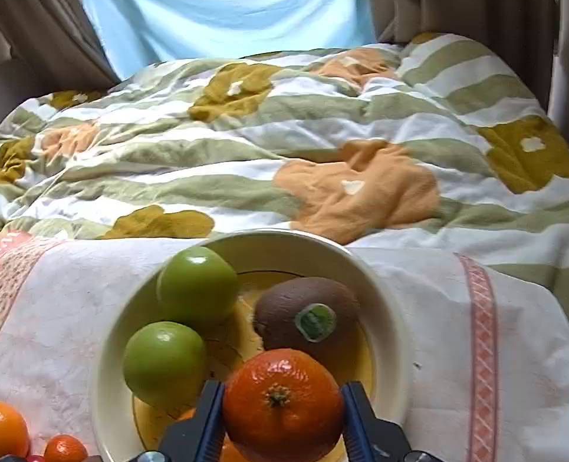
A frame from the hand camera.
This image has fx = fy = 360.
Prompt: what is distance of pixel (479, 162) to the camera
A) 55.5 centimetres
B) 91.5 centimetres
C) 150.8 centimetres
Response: A

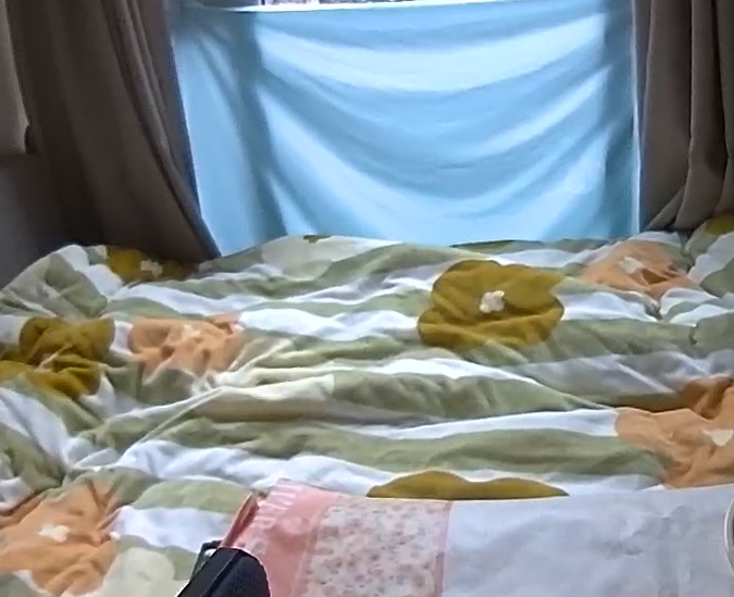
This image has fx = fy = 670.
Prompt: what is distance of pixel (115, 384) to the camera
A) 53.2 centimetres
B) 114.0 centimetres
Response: B

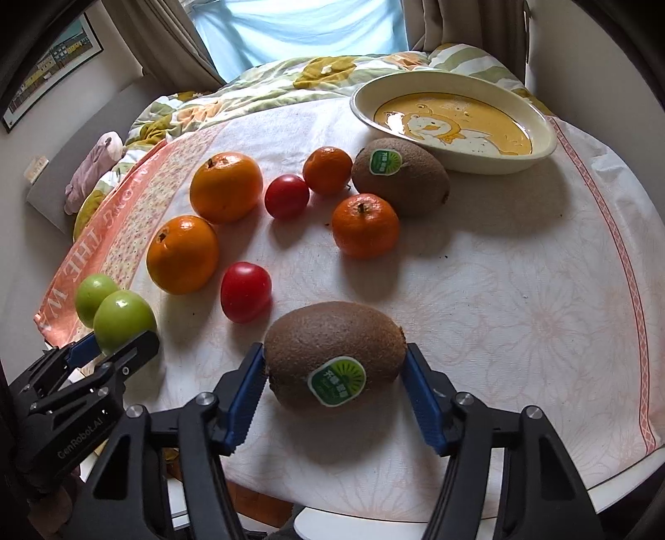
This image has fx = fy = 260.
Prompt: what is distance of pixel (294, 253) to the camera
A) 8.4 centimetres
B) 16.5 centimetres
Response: B

